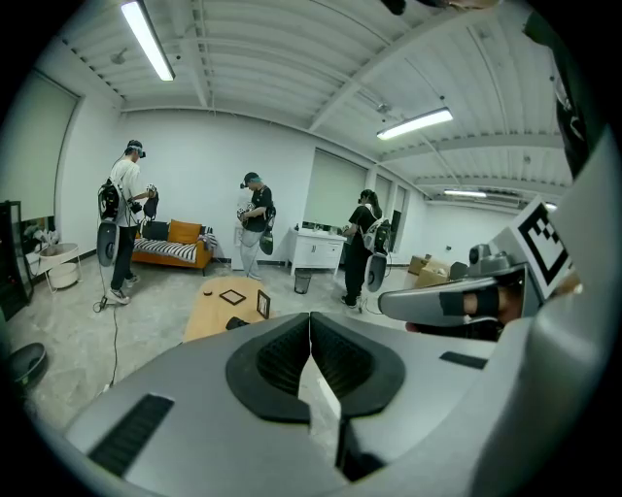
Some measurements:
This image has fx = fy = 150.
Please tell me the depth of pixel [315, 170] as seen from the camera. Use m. about 2.859 m
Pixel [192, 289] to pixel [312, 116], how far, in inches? about 129.8 in
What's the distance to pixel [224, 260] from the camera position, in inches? about 96.1 in
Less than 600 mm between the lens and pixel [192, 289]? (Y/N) N
